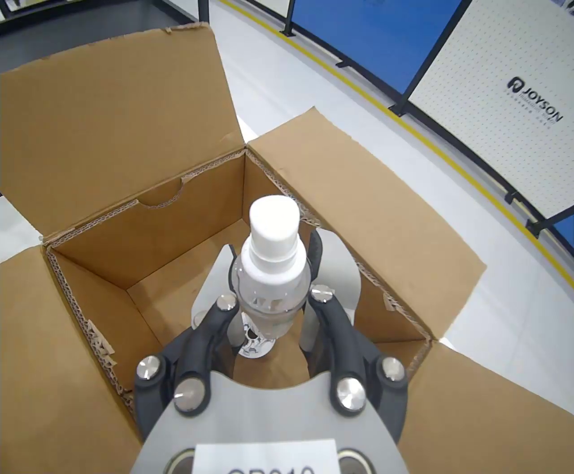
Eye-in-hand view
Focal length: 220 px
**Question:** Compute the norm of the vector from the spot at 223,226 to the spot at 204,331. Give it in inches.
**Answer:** around 12.3 in

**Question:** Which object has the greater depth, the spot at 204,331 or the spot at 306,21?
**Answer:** the spot at 306,21

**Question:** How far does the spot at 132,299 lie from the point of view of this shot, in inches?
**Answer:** around 12.3 in

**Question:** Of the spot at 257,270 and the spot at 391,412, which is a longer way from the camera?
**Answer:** the spot at 257,270

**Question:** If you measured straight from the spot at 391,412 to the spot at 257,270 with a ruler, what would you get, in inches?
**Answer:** around 2.3 in

